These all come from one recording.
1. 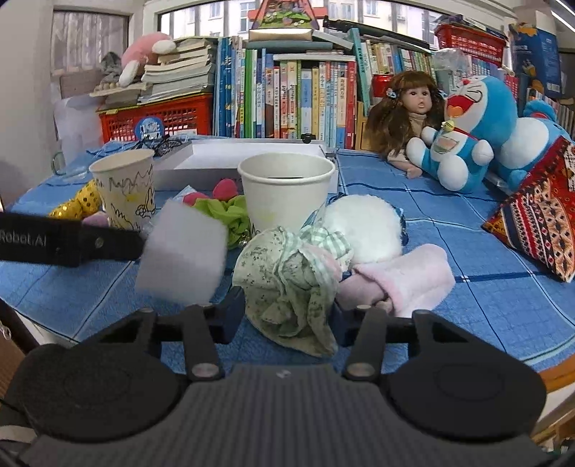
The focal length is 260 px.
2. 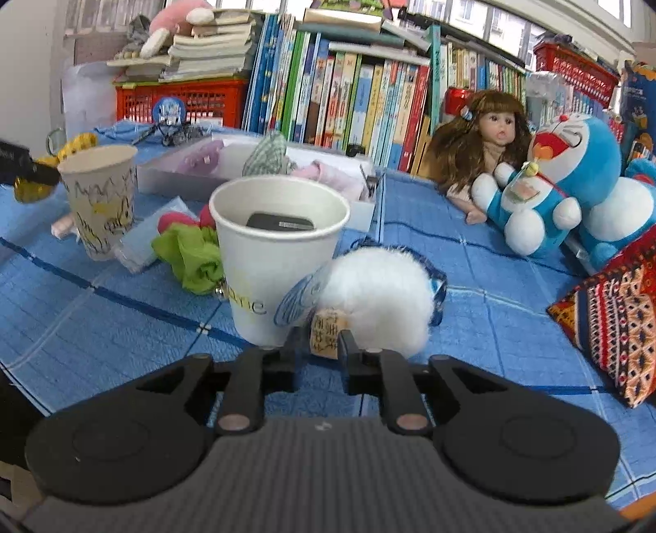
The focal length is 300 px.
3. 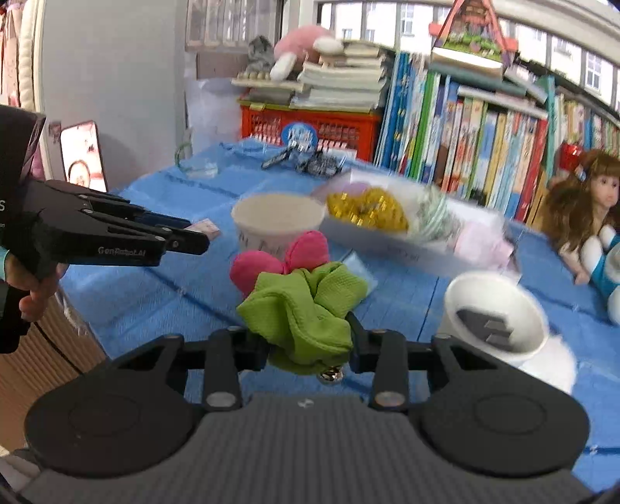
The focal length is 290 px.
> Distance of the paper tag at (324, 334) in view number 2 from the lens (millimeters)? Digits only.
178
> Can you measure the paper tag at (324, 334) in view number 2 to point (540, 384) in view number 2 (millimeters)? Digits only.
179
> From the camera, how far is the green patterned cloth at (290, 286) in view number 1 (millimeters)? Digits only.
128
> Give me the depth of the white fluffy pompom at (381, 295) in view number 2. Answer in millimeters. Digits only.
181
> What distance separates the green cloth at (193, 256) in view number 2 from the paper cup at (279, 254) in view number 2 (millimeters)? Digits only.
69
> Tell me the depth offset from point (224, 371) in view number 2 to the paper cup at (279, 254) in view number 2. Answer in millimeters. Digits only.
60
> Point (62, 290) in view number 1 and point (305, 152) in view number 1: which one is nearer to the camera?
point (62, 290) in view number 1
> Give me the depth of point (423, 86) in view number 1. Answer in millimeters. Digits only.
448
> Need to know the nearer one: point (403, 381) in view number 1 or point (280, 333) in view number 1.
point (403, 381) in view number 1
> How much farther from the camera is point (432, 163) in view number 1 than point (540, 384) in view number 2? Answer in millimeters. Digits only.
251
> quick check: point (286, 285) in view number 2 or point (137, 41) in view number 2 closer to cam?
point (286, 285) in view number 2
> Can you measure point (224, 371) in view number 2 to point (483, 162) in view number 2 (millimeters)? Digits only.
499
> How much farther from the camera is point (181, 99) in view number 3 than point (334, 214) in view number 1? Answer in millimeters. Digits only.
319
